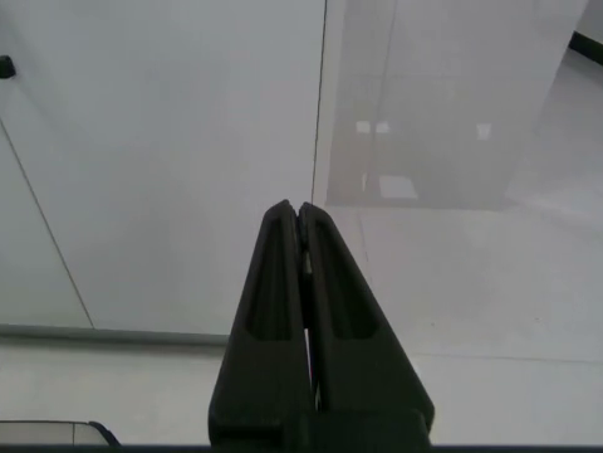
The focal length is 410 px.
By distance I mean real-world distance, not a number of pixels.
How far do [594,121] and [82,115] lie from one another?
1.78 m

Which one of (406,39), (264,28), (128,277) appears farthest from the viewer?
(406,39)

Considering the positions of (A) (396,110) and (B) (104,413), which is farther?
(A) (396,110)

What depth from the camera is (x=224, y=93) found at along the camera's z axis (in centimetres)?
45.6

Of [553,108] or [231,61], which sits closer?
[231,61]

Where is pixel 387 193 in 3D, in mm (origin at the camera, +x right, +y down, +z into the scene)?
(263, -103, 1292)

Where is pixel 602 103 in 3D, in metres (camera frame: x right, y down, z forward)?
(1.184, -0.485, 1.687)

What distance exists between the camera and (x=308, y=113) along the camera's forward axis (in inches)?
18.72

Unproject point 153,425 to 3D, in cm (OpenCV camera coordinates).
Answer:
(-27.5, 37.1, 72.7)

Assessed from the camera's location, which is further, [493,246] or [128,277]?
[493,246]

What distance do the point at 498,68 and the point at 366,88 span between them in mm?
318

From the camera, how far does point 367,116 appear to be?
1108mm

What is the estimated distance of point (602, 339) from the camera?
37.07 inches

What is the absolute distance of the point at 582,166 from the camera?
138.6cm

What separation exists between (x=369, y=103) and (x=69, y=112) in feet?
2.60

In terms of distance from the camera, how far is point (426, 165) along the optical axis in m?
1.22

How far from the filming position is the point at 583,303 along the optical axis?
1.00 meters

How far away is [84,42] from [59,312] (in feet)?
1.77

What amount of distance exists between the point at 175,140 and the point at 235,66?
0.12 metres

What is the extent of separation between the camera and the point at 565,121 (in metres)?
1.58

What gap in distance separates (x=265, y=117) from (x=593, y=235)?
1.10 meters

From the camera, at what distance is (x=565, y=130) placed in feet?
5.02

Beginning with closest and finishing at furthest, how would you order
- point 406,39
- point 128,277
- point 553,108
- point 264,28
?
1. point 264,28
2. point 128,277
3. point 406,39
4. point 553,108
